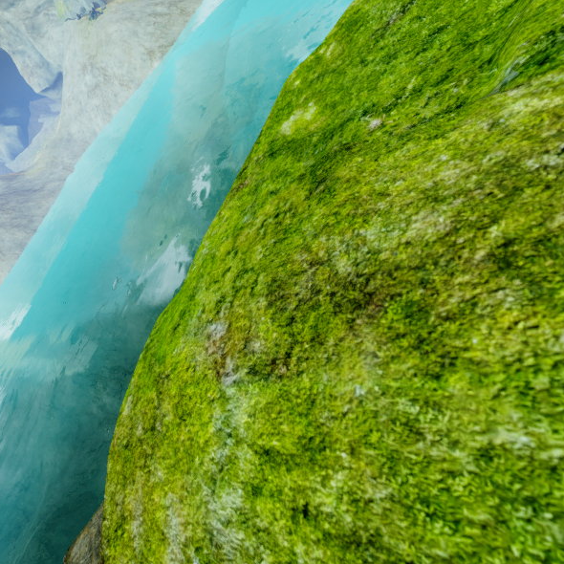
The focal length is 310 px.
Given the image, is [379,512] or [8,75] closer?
[379,512]

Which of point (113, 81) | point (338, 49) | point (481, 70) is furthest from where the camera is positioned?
point (113, 81)

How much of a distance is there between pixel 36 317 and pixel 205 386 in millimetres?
28012

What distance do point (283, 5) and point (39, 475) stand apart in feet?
109

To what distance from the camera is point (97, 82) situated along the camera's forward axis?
3185 centimetres

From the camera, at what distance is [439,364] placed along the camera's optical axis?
63 centimetres

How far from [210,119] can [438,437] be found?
30.4 meters

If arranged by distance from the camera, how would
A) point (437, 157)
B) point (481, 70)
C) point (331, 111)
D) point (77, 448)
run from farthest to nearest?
point (77, 448) → point (331, 111) → point (481, 70) → point (437, 157)

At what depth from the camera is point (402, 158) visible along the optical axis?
925 millimetres

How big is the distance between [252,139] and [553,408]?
767 inches

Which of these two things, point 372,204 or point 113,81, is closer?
point 372,204

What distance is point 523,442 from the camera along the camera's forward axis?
20.2 inches

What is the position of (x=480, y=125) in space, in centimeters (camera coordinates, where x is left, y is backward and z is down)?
(-53, -82, -42)

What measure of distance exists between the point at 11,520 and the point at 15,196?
26.8 meters

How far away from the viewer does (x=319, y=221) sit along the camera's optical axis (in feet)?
3.30

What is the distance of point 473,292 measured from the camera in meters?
0.63

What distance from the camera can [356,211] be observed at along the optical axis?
0.92 m

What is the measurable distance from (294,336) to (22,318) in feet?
97.3

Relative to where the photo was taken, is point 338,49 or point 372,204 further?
point 338,49

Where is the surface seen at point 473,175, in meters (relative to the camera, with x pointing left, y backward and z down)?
(-0.46, -0.74, -0.26)

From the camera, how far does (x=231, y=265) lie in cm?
121

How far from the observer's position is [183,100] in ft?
93.7

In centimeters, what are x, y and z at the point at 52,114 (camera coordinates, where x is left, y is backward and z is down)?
(4022, -5181, -2936)
